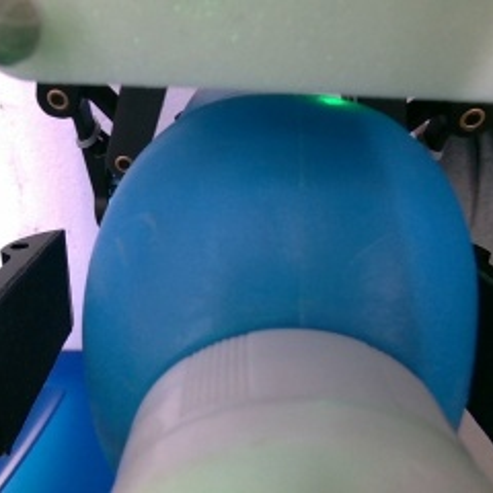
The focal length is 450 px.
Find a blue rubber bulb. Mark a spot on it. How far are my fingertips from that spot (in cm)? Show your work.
Where the fingertips would meet: pixel (235, 276), depth ≈ 11.4 cm
Blue rubber bulb: pixel (282, 224), depth ≈ 6.4 cm
Ahead = object depth − fingertip depth = 6.4 − 11.4 = -5.0 cm
Right of the fingertips ≈ 0.2 cm
Down from the fingertips ≈ -1.1 cm
Straight-line distance = √(ahead² + right² + down²) = √((-5.0)² + 0.2² + (-1.1)²) = 5.1 cm
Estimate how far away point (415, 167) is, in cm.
6.9
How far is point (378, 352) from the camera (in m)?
0.060
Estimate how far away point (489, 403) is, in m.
0.082
